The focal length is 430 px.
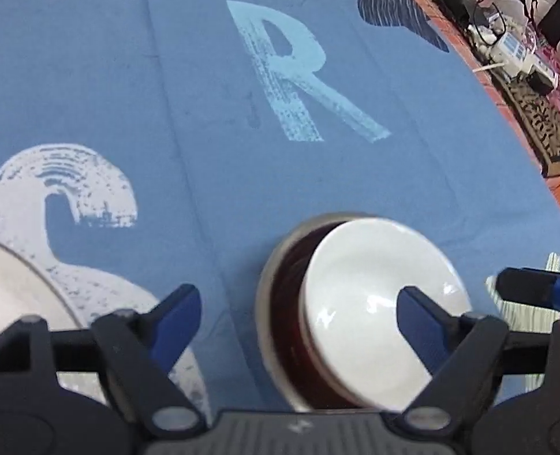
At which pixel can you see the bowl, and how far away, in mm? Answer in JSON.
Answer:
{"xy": [284, 324], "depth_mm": 211}

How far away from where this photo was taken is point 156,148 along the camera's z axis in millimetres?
300

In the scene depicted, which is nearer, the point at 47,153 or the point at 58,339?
the point at 58,339

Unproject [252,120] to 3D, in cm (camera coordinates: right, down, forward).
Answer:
(-2.3, -8.8, 34.9)

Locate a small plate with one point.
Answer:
(371, 296)

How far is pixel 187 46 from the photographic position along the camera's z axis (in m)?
0.366

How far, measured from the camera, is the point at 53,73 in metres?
0.296

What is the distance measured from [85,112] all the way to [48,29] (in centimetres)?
11.2

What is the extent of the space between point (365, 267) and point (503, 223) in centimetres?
26.0

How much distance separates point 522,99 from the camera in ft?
2.608

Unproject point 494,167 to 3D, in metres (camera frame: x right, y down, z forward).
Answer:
(0.248, -0.066, 0.452)

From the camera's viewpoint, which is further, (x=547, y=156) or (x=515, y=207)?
(x=547, y=156)

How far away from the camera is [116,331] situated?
9.3 cm

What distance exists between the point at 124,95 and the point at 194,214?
0.117 meters

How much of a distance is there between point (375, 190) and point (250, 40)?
19.7 cm

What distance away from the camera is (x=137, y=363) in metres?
0.080

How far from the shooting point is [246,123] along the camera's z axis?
344 millimetres

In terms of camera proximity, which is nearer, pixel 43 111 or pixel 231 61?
pixel 43 111

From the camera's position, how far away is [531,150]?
70.0cm
